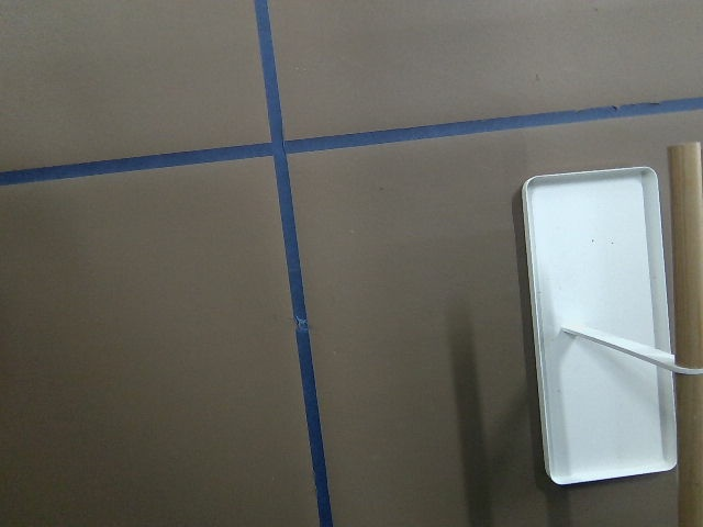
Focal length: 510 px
Input: How far off is the surface at x=405, y=469 from whoever took this picture (centimeters)? Round it.
Output: ~40cm
Input: How far off is the surface at x=411, y=355 from whoever took this picture (centimeters)? Round it.
Output: ~40cm
Input: How far off is the surface at x=261, y=277 from whoever took this picture (centimeters)? Round it.
Output: ~39cm
Input: How far off is the surface at x=408, y=300 from whoever took this picture (centimeters)? Round it.
Output: ~40cm
Input: How far off is the surface at x=63, y=469 from whoever took this picture (centimeters)? Round it.
Output: ~38cm
Input: How far off is the surface at x=313, y=91 from whoever took this picture (centimeters)? Round it.
Output: ~39cm
Input: Give me the depth of the surface at x=538, y=81. In centimeters, please. Round it.
Output: ~40cm
Input: How far is the surface at x=405, y=469 to the surface at x=408, y=300 (centimeters)? Round it.
Output: ~13cm
